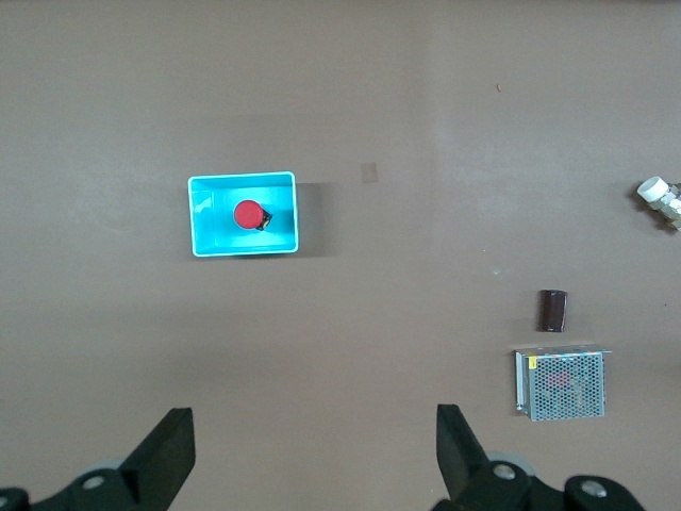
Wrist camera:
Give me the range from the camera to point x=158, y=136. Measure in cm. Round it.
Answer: 62
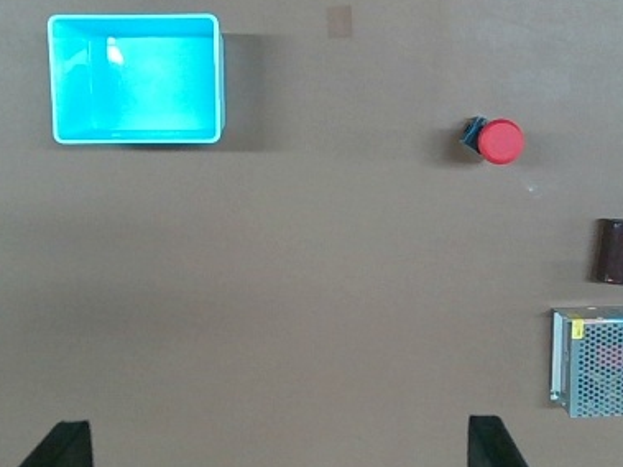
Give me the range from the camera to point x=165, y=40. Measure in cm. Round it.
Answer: 60
